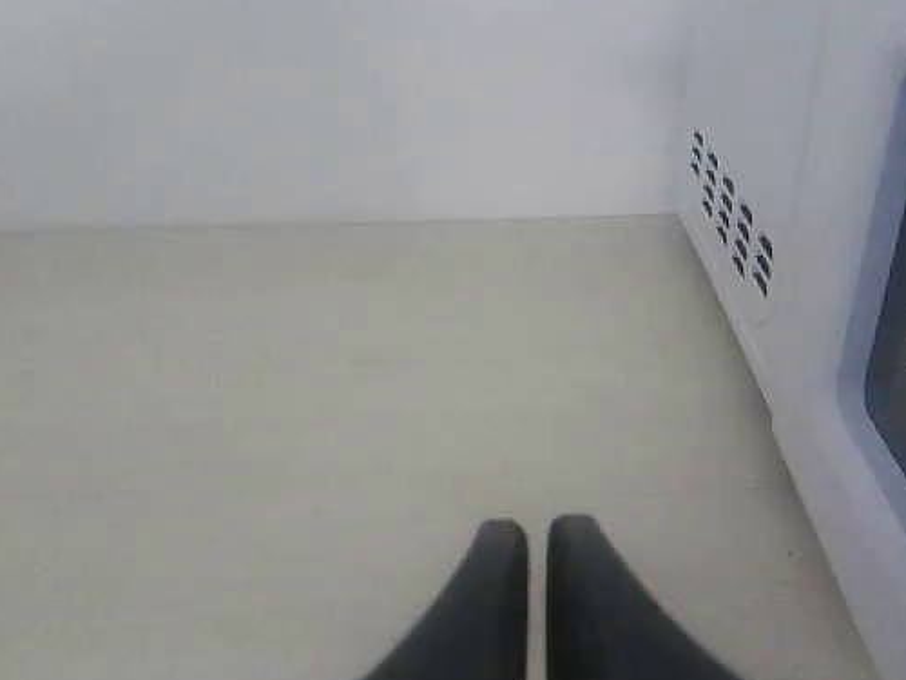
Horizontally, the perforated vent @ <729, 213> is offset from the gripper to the right.
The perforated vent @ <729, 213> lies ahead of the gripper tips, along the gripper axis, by 0.36 metres.
